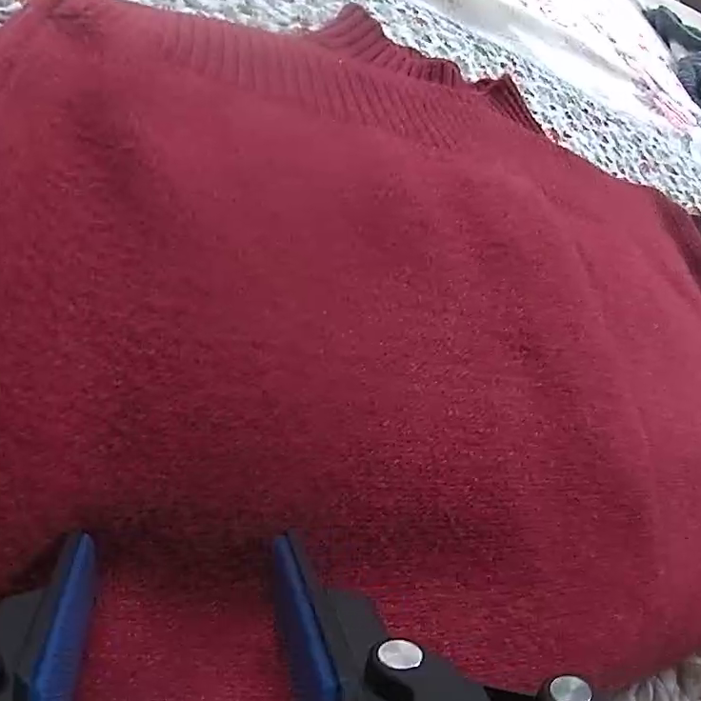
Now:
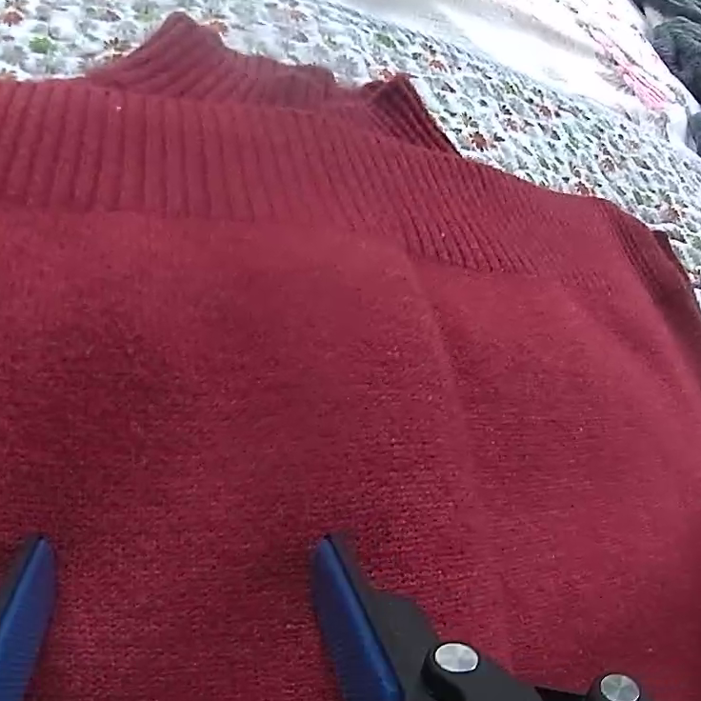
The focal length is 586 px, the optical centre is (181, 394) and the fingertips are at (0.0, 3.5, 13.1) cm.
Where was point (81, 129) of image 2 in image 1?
[320, 69]
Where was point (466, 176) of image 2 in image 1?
[557, 154]
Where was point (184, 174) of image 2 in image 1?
[398, 113]
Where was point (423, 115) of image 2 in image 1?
[523, 107]
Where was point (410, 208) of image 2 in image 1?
[531, 165]
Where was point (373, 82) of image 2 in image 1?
[482, 79]
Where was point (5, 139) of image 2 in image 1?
[272, 63]
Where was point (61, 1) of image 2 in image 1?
out of view
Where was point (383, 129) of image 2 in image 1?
[500, 112]
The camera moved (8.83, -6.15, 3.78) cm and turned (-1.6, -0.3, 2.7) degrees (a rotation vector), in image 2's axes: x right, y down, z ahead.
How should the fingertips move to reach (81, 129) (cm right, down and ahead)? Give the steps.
Match in image 1: (320, 69)
Lens distortion: too large to triangulate
Estimated depth ≈ 18.1 cm
Right of the camera ≈ -3.4 cm
Down from the camera ≈ -8.9 cm
Offset = (right, down, depth) - fingertips = (-3.4, -8.9, 18.1) - (0.0, 3.5, 13.1) = (-3.4, -12.4, 5.0) cm
Would the fingertips close on that exact spot? no
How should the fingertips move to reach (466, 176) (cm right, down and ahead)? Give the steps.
Match in image 1: (557, 154)
Lens distortion: too large to triangulate
Estimated depth ≈ 22.5 cm
Right of the camera ≈ 12.6 cm
Down from the camera ≈ -9.6 cm
Offset = (right, down, depth) - fingertips = (12.6, -9.6, 22.5) - (0.0, 3.5, 13.1) = (12.6, -13.1, 9.4) cm
Would the fingertips close on that exact spot? no
